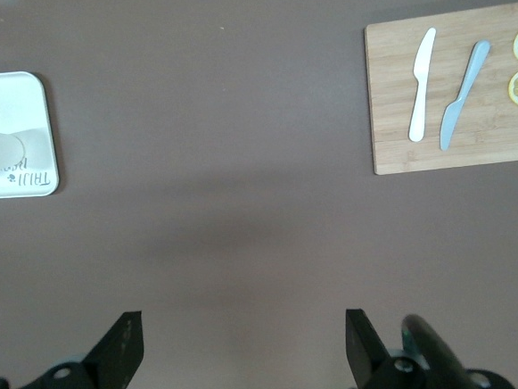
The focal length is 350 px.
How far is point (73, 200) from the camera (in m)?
0.64
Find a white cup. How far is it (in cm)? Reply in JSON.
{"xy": [2, 150], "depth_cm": 57.0}
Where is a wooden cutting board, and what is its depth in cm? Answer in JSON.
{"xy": [497, 130], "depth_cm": 55.5}
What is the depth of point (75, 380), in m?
0.10
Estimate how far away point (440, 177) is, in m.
0.58
